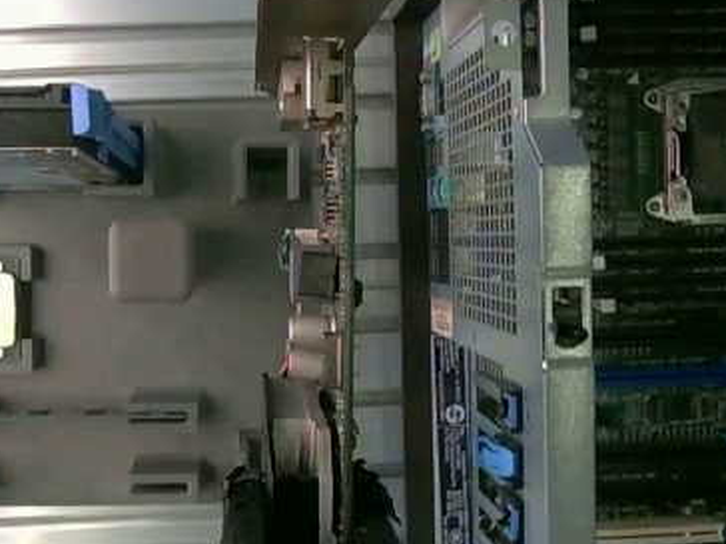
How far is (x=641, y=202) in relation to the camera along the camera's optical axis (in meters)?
0.428

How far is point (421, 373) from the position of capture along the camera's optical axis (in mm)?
418

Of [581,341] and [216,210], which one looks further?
[216,210]

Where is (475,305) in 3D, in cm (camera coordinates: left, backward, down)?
(-4.7, -34.1, 1.4)

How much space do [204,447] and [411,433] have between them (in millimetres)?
110

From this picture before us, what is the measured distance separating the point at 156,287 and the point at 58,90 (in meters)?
0.075

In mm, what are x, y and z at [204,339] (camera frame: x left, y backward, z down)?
(85, -413, 36)

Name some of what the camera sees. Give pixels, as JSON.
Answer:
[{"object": "gpu", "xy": [338, 357]}]

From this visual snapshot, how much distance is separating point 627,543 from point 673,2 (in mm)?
281

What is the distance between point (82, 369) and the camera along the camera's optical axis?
1.318 feet

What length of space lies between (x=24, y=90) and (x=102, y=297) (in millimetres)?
170

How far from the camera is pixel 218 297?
41.3 centimetres

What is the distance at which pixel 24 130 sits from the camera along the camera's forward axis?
0.250 m

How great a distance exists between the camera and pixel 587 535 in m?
0.271

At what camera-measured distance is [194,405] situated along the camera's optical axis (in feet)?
1.275

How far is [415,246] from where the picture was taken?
413 mm

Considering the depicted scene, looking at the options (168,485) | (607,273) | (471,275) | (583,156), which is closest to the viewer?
(583,156)

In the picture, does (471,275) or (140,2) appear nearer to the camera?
(471,275)
